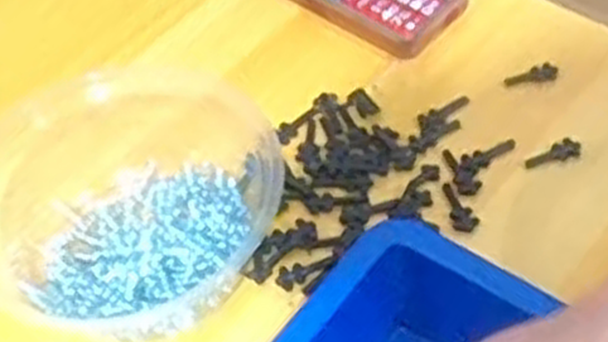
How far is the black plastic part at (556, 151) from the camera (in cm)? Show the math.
Opposite edges: (524, 162), (581, 145)
Physical size ≈ 2.9 cm
Size in the image = √((581 − 524)² + (162 − 145)²) = 59 px
Focal length ≈ 940 px
Depth = focal length × physical size / size in the image = 940 × 2.9 / 59 = 46.2 cm
